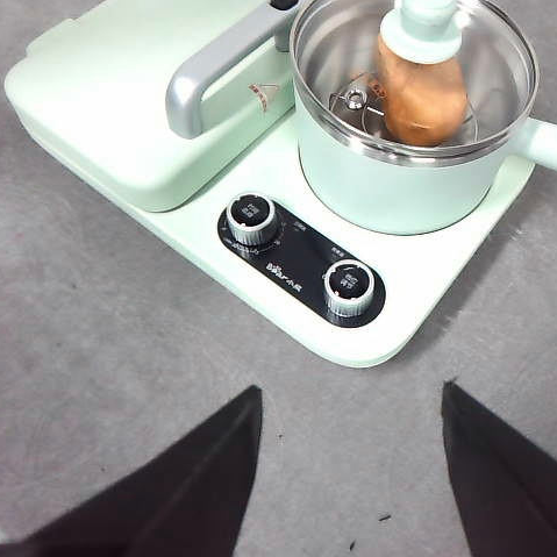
Claim one: the steel handle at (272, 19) sits left of the orange-brown potato. Claim two: the steel handle sits right of the orange-brown potato. Which claim is false, the second claim or the first claim?
the second claim
A list of the two items meant to run from right to left was accidentally written left to right. Which item heads that mistaken list, the orange-brown potato or the steel handle?
the steel handle
